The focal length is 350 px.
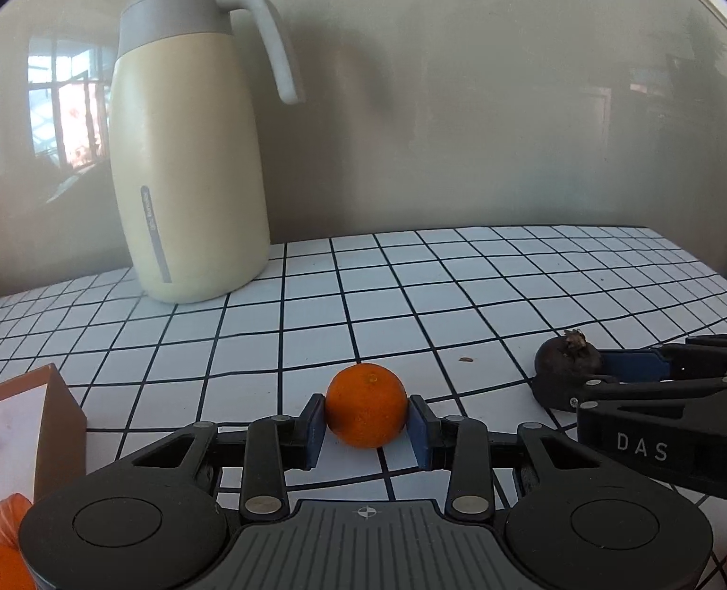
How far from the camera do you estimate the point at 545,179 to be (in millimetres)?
425

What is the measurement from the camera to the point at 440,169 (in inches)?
15.83

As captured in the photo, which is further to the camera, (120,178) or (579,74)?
(579,74)

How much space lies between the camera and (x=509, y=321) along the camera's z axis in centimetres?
24.3

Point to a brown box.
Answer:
(42, 431)

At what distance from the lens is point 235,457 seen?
0.088m

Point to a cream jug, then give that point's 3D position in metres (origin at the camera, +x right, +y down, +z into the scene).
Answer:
(188, 172), at (-0.128, -0.092, 0.228)

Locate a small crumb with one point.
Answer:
(466, 358)

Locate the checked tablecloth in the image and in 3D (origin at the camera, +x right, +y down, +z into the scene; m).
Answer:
[415, 294], at (0.041, 0.000, 0.278)

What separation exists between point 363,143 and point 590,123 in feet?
1.097

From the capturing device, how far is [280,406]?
7.21 inches

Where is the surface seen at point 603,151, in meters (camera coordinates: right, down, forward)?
(0.360, -0.225, 0.413)

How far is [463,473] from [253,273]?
26.7cm

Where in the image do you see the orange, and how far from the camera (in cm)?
[366, 405], 13.6 cm

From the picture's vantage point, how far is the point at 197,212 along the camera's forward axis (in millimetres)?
243

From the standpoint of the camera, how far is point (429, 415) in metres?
0.116

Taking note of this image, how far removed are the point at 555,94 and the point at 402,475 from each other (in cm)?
48.0

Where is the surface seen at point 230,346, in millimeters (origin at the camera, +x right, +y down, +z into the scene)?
(-91, 34, 228)

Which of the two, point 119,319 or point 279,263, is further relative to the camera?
point 279,263

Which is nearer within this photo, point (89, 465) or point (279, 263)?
point (89, 465)

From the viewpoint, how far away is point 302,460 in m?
0.097

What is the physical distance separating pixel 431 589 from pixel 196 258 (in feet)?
0.886
